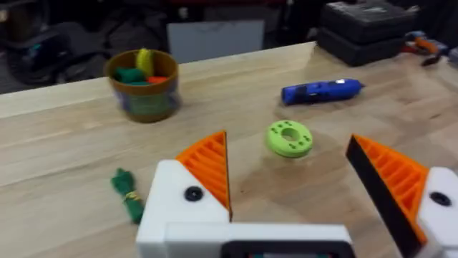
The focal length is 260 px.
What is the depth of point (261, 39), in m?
1.703
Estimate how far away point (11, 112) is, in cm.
53.6
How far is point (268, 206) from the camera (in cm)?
42.2
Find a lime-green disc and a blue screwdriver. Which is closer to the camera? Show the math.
Lime-green disc: at (290, 140), depth ~ 52.9 cm
Blue screwdriver: at (318, 92), depth ~ 60.4 cm
Compare the depths: 52.9 < 60.4
Closer to the camera: lime-green disc
